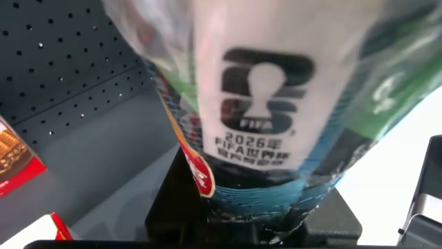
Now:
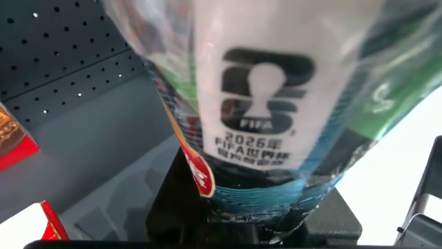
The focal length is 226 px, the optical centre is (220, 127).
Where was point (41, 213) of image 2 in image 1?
[50, 223]
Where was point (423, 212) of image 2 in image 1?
[421, 213]
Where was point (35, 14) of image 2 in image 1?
[40, 45]
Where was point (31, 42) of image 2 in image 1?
[37, 71]
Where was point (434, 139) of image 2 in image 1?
[429, 139]
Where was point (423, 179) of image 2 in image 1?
[420, 179]
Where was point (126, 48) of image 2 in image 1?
[125, 69]
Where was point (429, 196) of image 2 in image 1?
[427, 196]
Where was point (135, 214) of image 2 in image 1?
[137, 226]
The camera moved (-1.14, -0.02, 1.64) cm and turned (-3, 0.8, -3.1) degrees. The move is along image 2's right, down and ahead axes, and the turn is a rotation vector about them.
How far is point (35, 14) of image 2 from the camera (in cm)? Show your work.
Match in image 1: (40, 45)
Lens distortion: small
Without the rotation = (40, 45) rotated by (3, -0.8, 3.1) degrees = (36, 20)
Disparity in y = 20 - 14 = 6 px, too small to triangulate
Depth ≈ 25.8 cm
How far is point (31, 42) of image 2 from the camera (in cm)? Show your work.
Match in image 1: (37, 71)
Lens distortion: small
Without the rotation = (37, 71) rotated by (3, -0.8, 3.1) degrees = (32, 47)
Disparity in y = 47 - 42 = 5 px, too small to triangulate
Depth ≈ 26.7 cm
